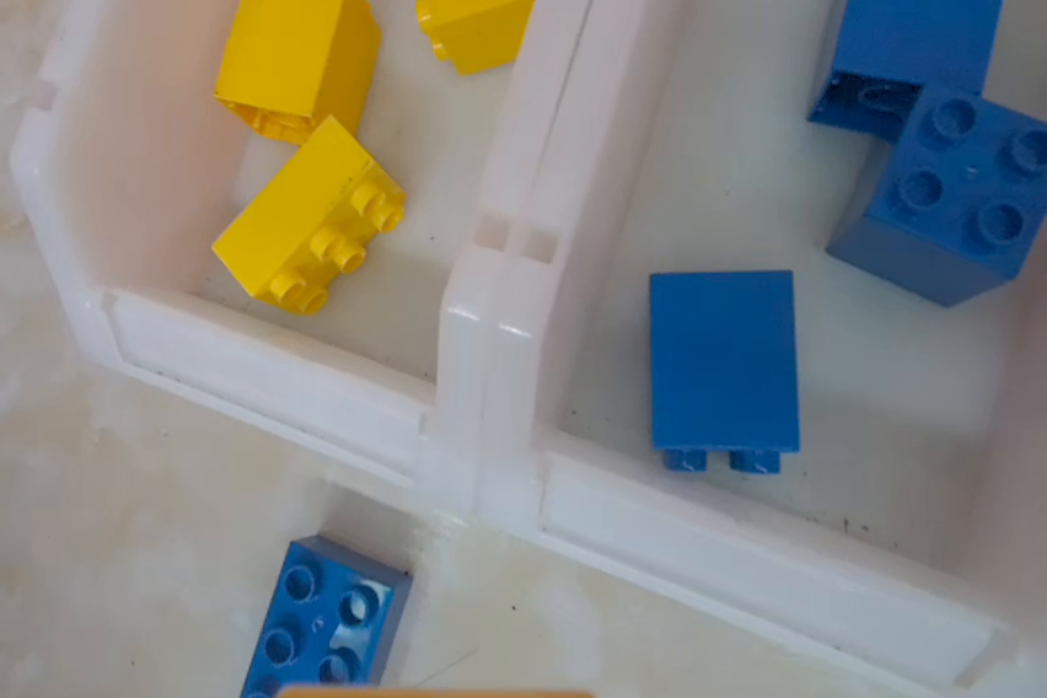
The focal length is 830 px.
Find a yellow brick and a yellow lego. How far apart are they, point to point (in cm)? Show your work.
Yellow brick: pixel (299, 57), depth ≈ 22.9 cm
Yellow lego: pixel (332, 200), depth ≈ 21.9 cm
Difference across the image ≈ 4.0 cm
Depth difference = 22.9 - 21.9 = 1.0 cm
Straight-line distance = √(difference across the image² + depth difference²) = √(4.0² + 1.0²) = 4.1 cm
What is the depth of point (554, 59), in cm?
16.3
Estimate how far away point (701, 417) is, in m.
0.187
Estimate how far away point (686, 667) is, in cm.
21.3
